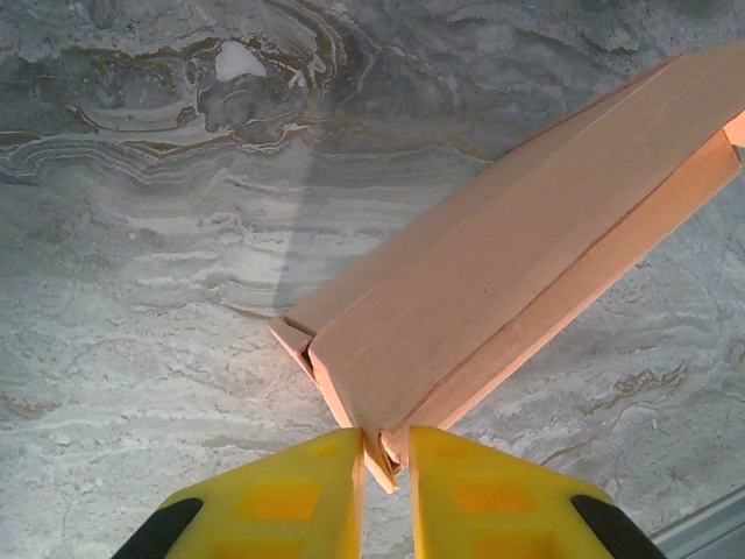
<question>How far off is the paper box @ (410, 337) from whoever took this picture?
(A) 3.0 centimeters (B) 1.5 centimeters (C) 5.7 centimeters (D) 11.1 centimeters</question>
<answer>(D)</answer>
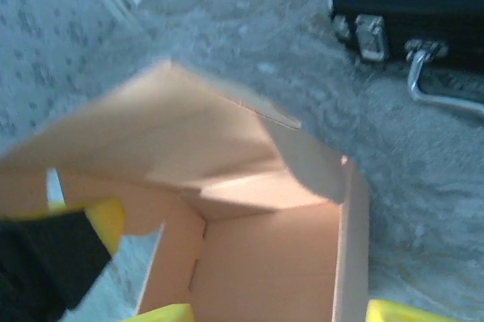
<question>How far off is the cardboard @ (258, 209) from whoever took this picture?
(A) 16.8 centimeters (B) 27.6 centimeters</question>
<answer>(B)</answer>
